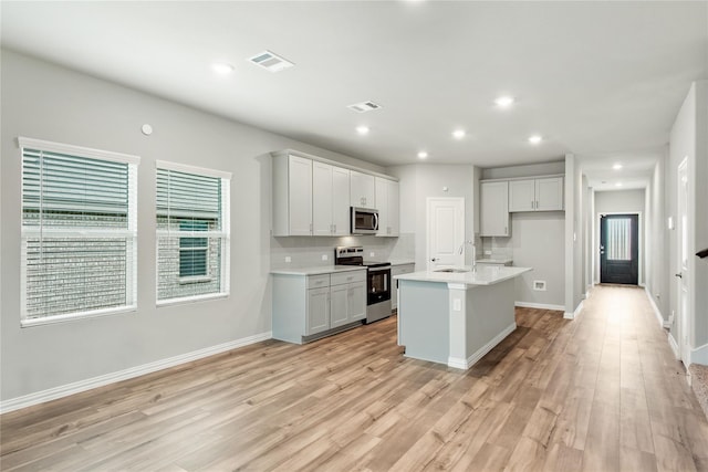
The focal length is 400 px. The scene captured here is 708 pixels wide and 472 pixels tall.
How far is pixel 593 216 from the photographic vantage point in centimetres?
1097

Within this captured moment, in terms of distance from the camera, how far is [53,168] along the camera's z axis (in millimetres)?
3293

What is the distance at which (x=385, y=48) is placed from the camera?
2.95 m

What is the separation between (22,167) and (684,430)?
5.23m

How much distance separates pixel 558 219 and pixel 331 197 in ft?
14.4

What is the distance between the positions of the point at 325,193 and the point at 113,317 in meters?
3.05

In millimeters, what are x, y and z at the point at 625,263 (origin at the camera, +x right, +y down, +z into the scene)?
(7599, 774, 11172)

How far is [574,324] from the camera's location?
6125 mm

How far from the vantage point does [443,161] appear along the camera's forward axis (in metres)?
7.33

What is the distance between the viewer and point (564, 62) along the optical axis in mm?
3143

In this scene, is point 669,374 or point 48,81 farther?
point 669,374

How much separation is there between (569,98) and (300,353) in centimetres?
390

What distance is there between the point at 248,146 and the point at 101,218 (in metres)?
1.93

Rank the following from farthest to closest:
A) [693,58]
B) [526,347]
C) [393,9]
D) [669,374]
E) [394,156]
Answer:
1. [394,156]
2. [526,347]
3. [669,374]
4. [693,58]
5. [393,9]

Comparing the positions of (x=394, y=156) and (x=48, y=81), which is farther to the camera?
(x=394, y=156)

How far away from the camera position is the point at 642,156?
6.52m

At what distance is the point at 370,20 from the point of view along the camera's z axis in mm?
2576

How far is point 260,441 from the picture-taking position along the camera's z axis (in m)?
2.60

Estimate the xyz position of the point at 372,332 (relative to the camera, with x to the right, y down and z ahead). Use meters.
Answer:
(0.25, 1.34, 5.57)

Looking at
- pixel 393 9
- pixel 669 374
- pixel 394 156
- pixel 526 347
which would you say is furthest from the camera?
pixel 394 156

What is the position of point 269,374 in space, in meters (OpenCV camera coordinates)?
(-0.82, 1.34, 3.88)

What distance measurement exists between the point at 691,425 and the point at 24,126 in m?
5.45

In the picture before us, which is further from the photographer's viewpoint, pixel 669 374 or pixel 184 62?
pixel 669 374
